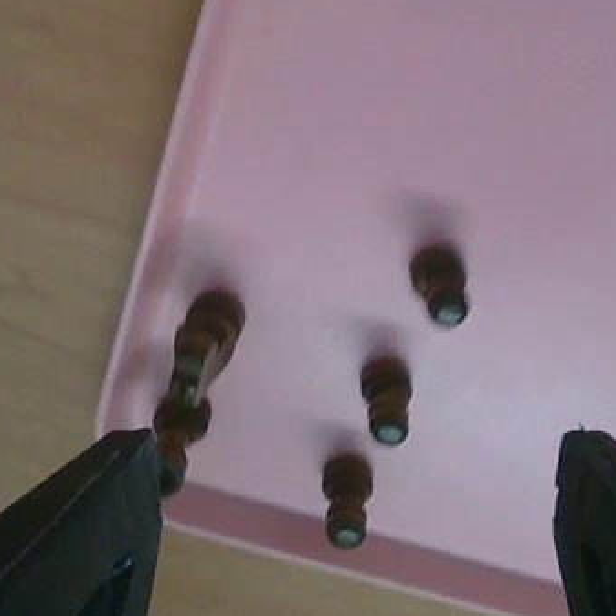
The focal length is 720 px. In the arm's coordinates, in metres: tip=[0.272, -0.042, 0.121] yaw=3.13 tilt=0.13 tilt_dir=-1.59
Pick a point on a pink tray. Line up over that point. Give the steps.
Pink tray: pixel (604, 30)
Going straight down, the gripper lands at: (359, 225)
Error right in the picture ~ 0.061 m
Error up in the picture ~ 0.053 m
Picture right, in the arm's axes = (cos(yaw), sin(yaw)) = (cos(3.13), sin(3.13)) = (-1.000, 0.012)
Picture up, in the arm's axes = (-sin(yaw), cos(yaw)) = (-0.012, -1.000)
Move = error right * picture right + error up * picture up = 0.061 * (-1.000, 0.012) + 0.053 * (-0.012, -1.000) = (-0.062, -0.052) m
Goal = tip + move = (0.272, -0.042) + (-0.062, -0.052) = (0.210, -0.094) m
Length of the move = sqrt((-0.062)**2 + (-0.052)**2) = 0.081 m
Lined up to begin with (within 0.02 m)? 0.081 >= 0.02, so no
